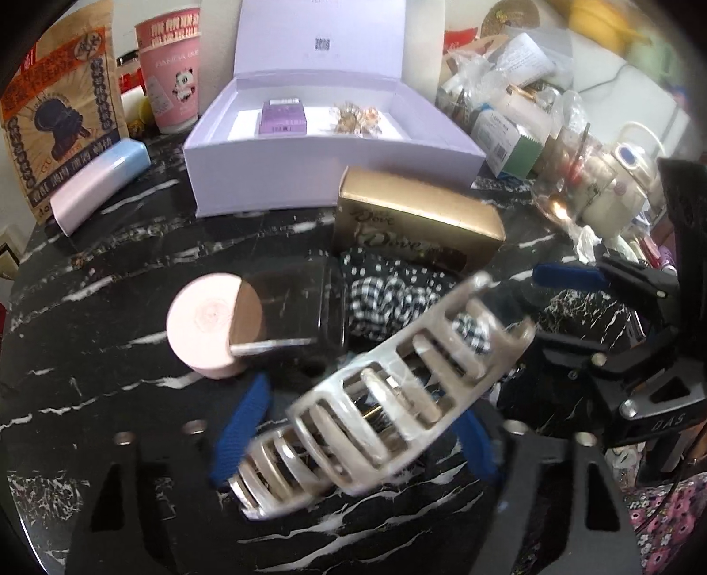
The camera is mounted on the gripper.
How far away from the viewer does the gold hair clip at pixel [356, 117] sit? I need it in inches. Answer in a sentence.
The gold hair clip at pixel [356, 117] has a depth from the camera of 9.6 inches.
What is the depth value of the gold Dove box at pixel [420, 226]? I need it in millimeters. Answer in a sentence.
The gold Dove box at pixel [420, 226] appears at a camera distance of 143 millimeters.
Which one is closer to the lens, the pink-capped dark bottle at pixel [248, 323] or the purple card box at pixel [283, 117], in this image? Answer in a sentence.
Between the pink-capped dark bottle at pixel [248, 323] and the purple card box at pixel [283, 117], the one that comes first in depth is the pink-capped dark bottle.
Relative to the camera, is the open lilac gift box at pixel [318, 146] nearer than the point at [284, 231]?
yes
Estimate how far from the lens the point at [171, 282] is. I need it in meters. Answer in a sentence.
Along the camera's viewing axis, the point at [171, 282] is 0.145 meters out.
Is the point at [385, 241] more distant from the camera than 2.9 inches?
yes
